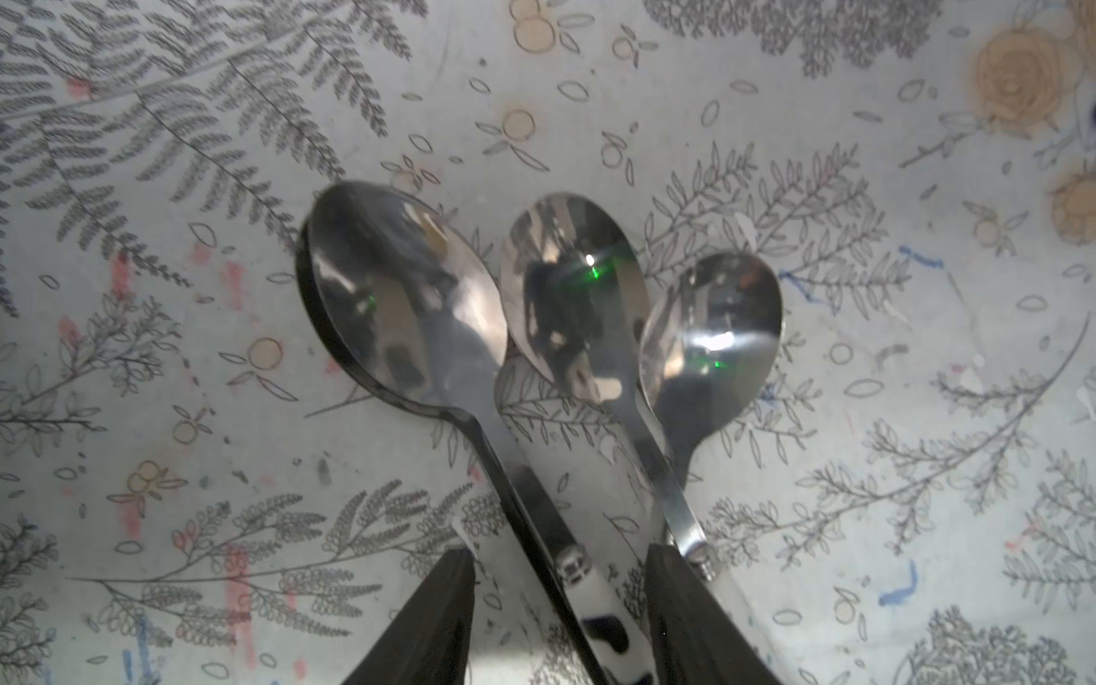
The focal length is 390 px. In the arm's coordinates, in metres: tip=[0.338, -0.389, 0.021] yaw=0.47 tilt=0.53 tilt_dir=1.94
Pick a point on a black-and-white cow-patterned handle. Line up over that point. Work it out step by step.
Black-and-white cow-patterned handle: pixel (614, 636)
Going straight down, the gripper lands at: (555, 563)
Error right in the picture ≈ 0.014 m
Error up in the picture ≈ -0.014 m
Picture right, in the arm's axes = (cos(yaw), sin(yaw)) = (cos(0.47), sin(0.47)) = (0.892, 0.453)
Picture up, in the arm's axes = (-sin(yaw), cos(yaw)) = (-0.453, 0.892)
Move = error right * picture right + error up * picture up = 0.014 * (0.892, 0.453) + (-0.014) * (-0.453, 0.892) = (0.019, -0.006) m
Target = tip + move = (0.338, -0.389) + (0.019, -0.006) = (0.357, -0.395) m
Distance to move = sqrt(0.019^2 + (-0.006)^2) = 0.01992 m
Lined up already (within 0.02 m)? 0.01992 < 0.02, so yes
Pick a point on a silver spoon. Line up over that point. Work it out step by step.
Silver spoon: pixel (709, 346)
Going straight down, the gripper lands at: (555, 563)
Error right in the picture ≈ 0.037 m
Error up in the picture ≈ 0.049 m
Picture right, in the arm's axes = (cos(yaw), sin(yaw)) = (cos(0.47), sin(0.47)) = (0.892, 0.453)
Picture up, in the arm's axes = (-sin(yaw), cos(yaw)) = (-0.453, 0.892)
Move = error right * picture right + error up * picture up = 0.037 * (0.892, 0.453) + 0.049 * (-0.453, 0.892) = (0.011, 0.060) m
Target = tip + move = (0.338, -0.389) + (0.011, 0.060) = (0.349, -0.329) m
Distance to move = sqrt(0.011^2 + 0.060^2) = 0.061 m
Lined up already (within 0.02 m)? 0.061 >= 0.02, so no
